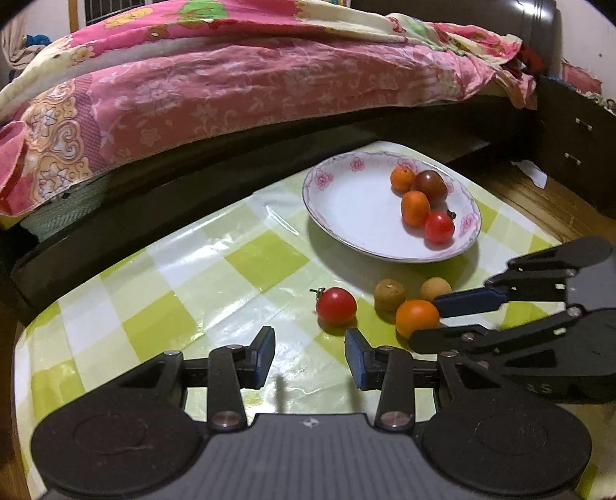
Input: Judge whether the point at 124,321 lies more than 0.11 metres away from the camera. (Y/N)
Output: Y
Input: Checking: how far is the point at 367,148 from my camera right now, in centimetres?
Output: It's about 38.0 centimetres away.
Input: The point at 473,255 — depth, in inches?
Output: The depth is 10.1 inches.
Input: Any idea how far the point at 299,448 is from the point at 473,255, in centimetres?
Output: Roughly 27.2 centimetres in a straight line.
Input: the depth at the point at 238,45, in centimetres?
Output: I'd say 24.3 centimetres.
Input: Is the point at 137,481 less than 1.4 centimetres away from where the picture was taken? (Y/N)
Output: N
